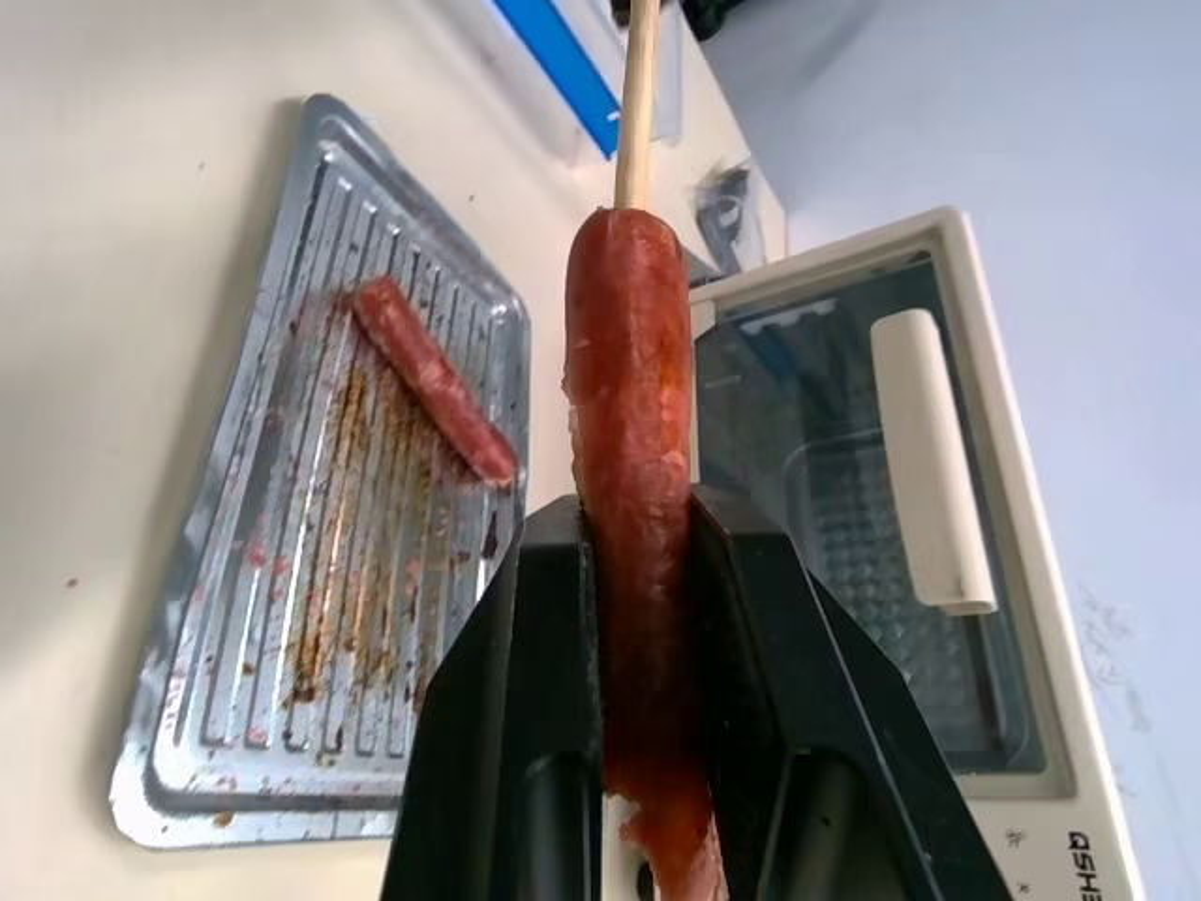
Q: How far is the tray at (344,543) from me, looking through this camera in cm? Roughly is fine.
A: ~23 cm
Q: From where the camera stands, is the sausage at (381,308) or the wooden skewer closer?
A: the wooden skewer
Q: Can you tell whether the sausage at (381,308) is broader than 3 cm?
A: no
